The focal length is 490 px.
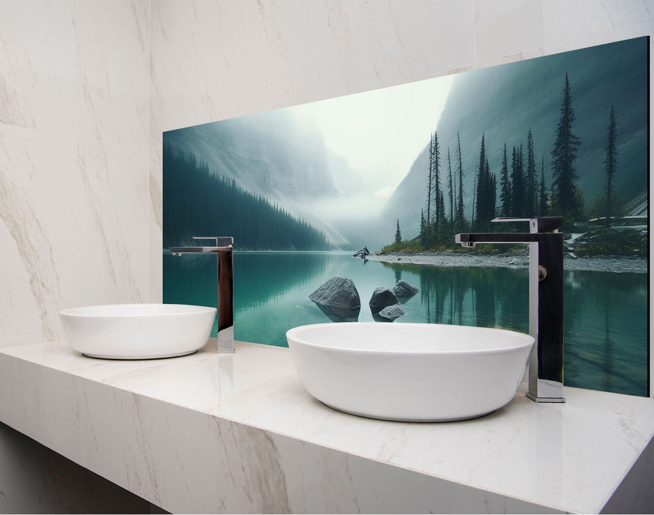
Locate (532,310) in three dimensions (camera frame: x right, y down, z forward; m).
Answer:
(0.43, 0.11, 1.01)

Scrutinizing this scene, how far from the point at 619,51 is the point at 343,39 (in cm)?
75

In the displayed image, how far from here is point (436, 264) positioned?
4.40ft

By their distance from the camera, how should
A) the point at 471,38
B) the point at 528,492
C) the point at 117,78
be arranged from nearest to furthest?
1. the point at 528,492
2. the point at 471,38
3. the point at 117,78

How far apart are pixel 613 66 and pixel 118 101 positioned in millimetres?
1748

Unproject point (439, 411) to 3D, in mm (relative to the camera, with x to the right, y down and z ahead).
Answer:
(193, 264, 840)

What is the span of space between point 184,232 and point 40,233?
498 millimetres

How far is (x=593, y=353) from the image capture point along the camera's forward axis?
1099 mm

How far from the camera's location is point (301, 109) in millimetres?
1599

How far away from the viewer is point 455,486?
645mm

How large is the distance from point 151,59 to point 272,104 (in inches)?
30.1

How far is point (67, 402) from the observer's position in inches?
50.0

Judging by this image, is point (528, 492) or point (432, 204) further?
point (432, 204)

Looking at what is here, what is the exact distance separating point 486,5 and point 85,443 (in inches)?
58.7

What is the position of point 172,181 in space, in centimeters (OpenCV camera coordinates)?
(-63, -31, 199)

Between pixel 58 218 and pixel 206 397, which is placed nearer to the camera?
pixel 206 397

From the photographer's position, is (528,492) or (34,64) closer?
(528,492)

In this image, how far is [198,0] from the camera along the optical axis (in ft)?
6.11

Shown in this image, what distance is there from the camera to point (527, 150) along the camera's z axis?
1.20 meters

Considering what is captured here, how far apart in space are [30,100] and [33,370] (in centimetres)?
95

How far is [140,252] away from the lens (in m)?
2.06

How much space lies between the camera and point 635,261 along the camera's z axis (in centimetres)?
105

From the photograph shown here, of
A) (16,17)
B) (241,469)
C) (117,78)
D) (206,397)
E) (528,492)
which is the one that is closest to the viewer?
(528,492)
